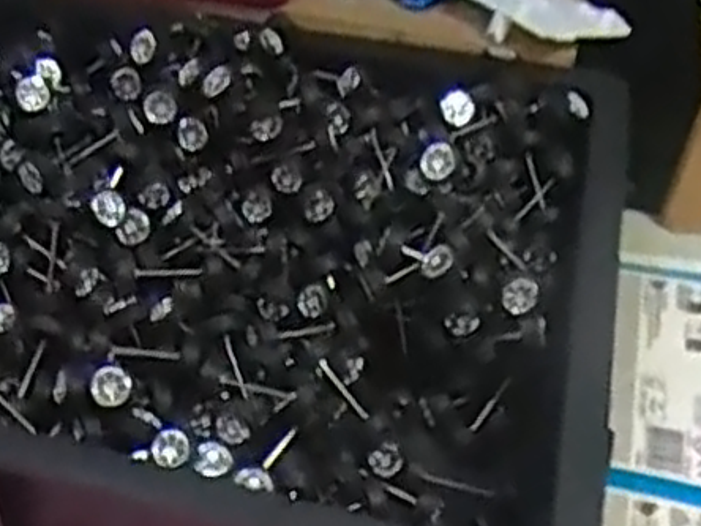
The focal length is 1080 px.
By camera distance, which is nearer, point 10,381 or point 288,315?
point 10,381

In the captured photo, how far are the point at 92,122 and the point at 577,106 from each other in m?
0.248

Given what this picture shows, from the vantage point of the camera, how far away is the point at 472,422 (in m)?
0.516

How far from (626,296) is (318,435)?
22.6 cm

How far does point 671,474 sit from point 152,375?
0.249m

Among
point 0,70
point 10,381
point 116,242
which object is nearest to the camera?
point 10,381

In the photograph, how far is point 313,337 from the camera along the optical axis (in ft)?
1.676

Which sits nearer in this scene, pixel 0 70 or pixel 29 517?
pixel 29 517

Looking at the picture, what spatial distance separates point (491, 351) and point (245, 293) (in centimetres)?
11.6

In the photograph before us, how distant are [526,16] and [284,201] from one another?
18.1 cm

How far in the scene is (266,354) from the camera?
493mm

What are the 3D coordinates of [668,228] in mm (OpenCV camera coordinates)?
(183, -19, 668)

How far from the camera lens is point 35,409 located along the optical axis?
0.446 meters

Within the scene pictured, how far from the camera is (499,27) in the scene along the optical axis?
621 millimetres

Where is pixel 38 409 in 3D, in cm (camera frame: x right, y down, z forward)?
(-13.3, 6.2, 44.7)

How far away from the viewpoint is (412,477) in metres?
0.483

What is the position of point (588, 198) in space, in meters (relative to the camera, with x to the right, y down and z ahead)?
(0.111, -0.030, 0.538)

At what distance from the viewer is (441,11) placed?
25.07 inches

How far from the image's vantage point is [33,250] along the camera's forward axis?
49.5 cm

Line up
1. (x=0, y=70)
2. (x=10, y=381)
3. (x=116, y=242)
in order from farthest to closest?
(x=0, y=70) → (x=116, y=242) → (x=10, y=381)

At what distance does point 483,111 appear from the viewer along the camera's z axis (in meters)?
0.568

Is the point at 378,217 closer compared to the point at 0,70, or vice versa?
the point at 378,217

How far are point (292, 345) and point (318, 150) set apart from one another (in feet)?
0.320
